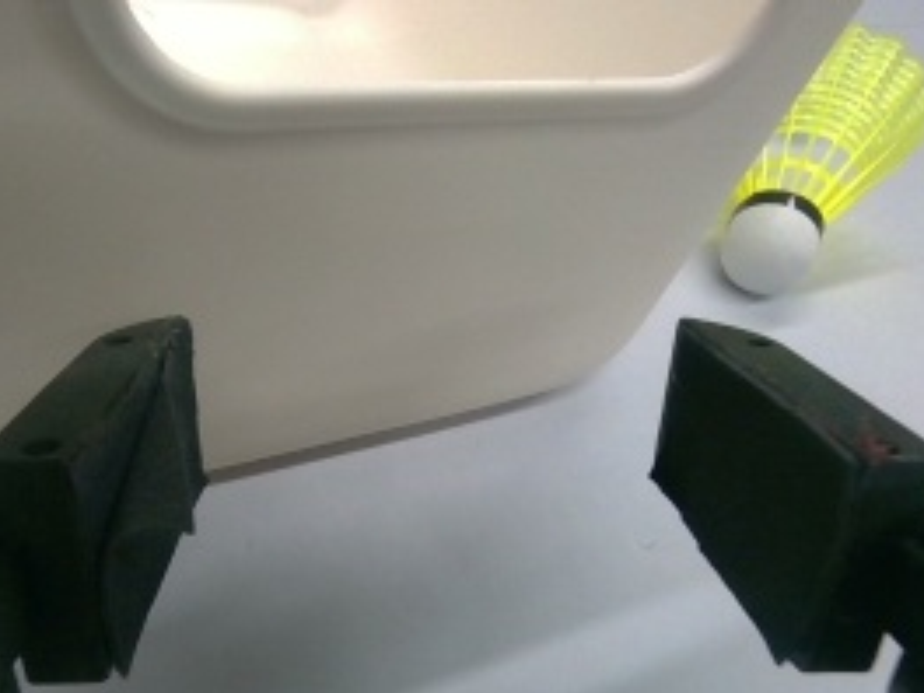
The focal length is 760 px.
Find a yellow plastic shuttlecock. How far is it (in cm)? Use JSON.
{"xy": [852, 131], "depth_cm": 22.7}
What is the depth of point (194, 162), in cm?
8.8
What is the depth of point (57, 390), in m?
0.083
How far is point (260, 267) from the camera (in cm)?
10.7
